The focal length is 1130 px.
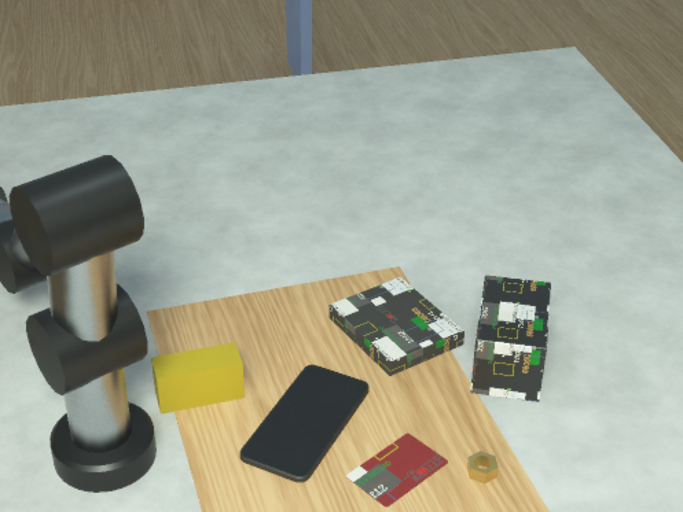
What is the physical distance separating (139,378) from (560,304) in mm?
478

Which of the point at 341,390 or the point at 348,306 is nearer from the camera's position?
the point at 341,390

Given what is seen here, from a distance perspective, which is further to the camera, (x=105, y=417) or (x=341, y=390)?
(x=341, y=390)

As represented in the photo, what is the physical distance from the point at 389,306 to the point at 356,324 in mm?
49

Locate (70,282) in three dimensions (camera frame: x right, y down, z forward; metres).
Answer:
(-0.222, 0.021, 0.914)

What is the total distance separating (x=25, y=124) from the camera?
5.367 feet

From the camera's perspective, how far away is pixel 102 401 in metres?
1.008

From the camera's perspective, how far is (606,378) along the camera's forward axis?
1191 mm

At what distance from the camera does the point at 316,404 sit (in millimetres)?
1137

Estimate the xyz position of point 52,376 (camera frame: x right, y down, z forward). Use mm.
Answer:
(-255, 107, 981)

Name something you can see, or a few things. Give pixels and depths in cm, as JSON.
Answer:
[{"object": "box", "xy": [511, 338], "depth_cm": 112.8}, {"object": "card", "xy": [396, 470], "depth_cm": 107.5}, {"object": "phone", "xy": [304, 423], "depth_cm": 111.4}, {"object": "nut", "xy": [483, 472], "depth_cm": 105.7}]

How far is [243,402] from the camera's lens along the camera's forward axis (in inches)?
45.23

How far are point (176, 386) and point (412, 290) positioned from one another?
11.97 inches

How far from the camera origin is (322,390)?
3.786ft

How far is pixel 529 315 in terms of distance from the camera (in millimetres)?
1158

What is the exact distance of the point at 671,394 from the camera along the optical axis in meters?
1.171

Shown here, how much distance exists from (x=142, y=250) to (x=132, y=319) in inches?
15.70

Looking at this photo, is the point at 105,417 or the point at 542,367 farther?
the point at 542,367
